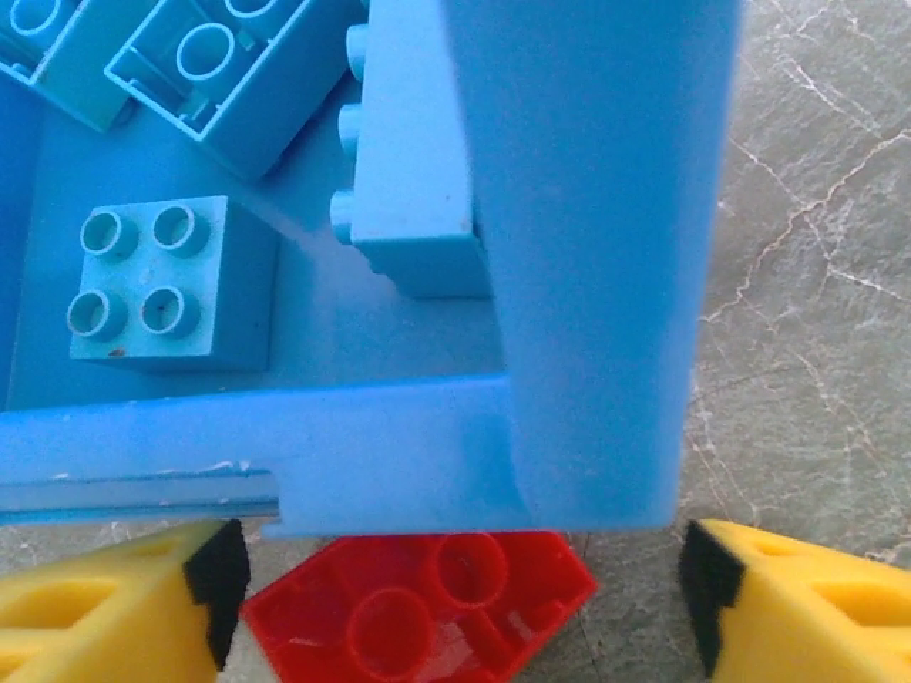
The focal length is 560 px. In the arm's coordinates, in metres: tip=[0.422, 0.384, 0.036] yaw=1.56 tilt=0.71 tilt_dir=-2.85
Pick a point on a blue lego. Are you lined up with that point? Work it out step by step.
Blue lego: pixel (175, 290)
Spot straight below the gripper: (463, 546)
Offset right in the picture ≈ -0.049 m
Offset up in the picture ≈ 0.044 m
Picture right, in the arm's axes = (cos(yaw), sin(yaw)) = (cos(1.56), sin(1.56)) = (0.011, 1.000)
Picture up, in the arm's axes = (-sin(yaw), cos(yaw)) = (-1.000, 0.011)
Move = offset right × picture right + offset up × picture up = -0.049 × (0.011, 1.000) + 0.044 × (-1.000, 0.011) = (-0.045, -0.049) m
New position = tip + move = (0.422, 0.384) + (-0.045, -0.049) = (0.377, 0.335) m
Distance to move = √((-0.045)² + (-0.049)²) = 0.067 m
Lined up (within 0.02 m)? 0.067 ≥ 0.02, so no
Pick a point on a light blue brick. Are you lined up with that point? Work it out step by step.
Light blue brick: pixel (59, 43)
Spot straight below the gripper: (463, 546)
Offset right in the picture ≈ -0.084 m
Offset up in the picture ≈ 0.101 m
Picture right, in the arm's axes = (cos(yaw), sin(yaw)) = (cos(1.56), sin(1.56)) = (0.011, 1.000)
Picture up, in the arm's axes = (-sin(yaw), cos(yaw)) = (-1.000, 0.011)
Move = offset right × picture right + offset up × picture up = -0.084 × (0.011, 1.000) + 0.101 × (-1.000, 0.011) = (-0.102, -0.083) m
New position = tip + move = (0.422, 0.384) + (-0.102, -0.083) = (0.320, 0.301) m
Distance to move = √((-0.102)² + (-0.083)²) = 0.132 m
Lined up (within 0.02 m)? 0.132 ≥ 0.02, so no
